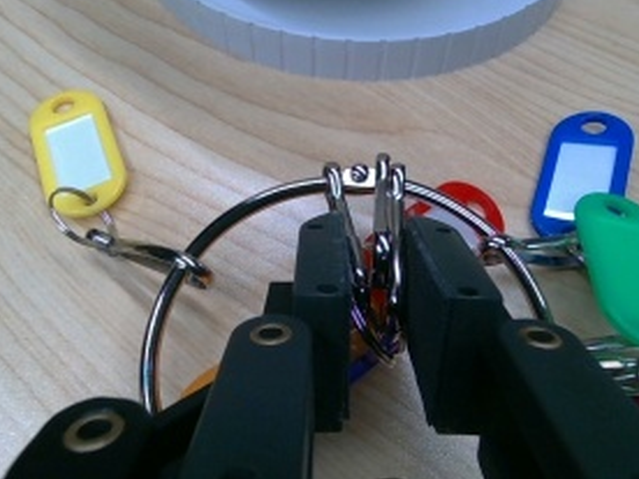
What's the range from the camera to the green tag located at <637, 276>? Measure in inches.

4.1 in.

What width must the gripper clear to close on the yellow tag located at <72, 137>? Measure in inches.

Maybe 0.8 in.

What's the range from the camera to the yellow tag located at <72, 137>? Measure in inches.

5.6 in, roughly.

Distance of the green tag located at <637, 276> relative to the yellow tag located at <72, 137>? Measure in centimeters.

My estimate is 14.7 cm.

